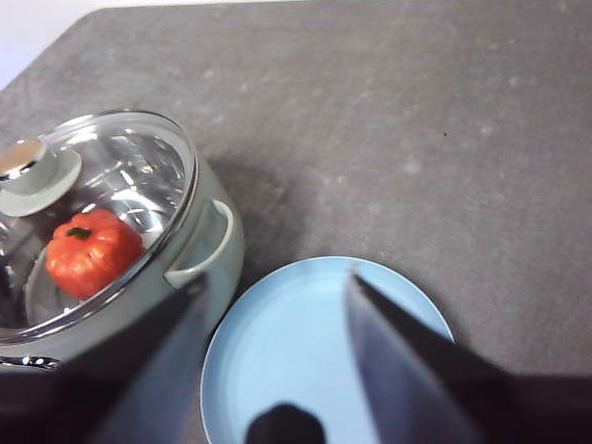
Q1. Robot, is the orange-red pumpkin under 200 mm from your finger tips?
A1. No.

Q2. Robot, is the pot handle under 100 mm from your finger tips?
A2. No.

